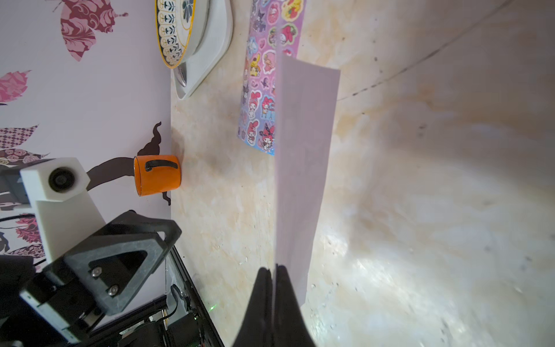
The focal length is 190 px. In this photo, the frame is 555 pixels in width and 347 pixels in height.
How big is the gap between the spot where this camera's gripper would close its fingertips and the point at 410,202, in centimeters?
10.1

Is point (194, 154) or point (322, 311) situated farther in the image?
point (194, 154)

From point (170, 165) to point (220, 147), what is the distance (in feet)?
0.645

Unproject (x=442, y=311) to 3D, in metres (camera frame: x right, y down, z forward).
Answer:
(0.107, 0.084, 0.121)

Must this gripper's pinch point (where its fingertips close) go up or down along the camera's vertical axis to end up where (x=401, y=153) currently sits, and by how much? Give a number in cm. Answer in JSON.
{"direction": "up", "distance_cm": 5.9}

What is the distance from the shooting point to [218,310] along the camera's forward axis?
386mm

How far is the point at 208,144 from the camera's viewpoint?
0.349 meters

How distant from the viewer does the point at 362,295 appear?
0.521ft

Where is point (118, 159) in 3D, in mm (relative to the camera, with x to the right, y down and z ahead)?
(-401, -19, 512)

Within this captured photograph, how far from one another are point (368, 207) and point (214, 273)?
1.130 feet

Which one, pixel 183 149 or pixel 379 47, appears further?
pixel 183 149

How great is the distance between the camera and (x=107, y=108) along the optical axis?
46.6cm

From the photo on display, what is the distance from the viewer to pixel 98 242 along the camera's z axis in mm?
169

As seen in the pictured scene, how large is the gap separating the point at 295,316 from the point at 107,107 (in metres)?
0.595

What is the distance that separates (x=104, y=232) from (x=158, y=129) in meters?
0.422

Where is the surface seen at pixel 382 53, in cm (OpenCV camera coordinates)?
(7.6, -7.1, 13.1)

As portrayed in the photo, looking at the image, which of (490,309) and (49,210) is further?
(49,210)

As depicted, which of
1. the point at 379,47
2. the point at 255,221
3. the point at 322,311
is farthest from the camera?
the point at 255,221

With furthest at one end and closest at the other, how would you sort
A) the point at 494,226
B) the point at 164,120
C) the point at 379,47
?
the point at 164,120 > the point at 379,47 > the point at 494,226

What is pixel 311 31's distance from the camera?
17.0 centimetres

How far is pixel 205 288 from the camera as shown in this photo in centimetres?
42.9

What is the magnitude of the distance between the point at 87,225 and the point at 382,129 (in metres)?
0.279

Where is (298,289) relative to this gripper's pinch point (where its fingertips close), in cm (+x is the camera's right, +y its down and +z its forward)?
(1.5, 1.5, 1.6)

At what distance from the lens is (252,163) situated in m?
0.256

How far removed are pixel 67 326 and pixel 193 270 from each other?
343mm

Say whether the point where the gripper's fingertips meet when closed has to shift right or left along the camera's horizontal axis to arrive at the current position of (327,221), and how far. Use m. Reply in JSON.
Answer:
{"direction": "right", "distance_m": 0.051}

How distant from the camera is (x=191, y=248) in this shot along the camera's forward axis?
0.476 m
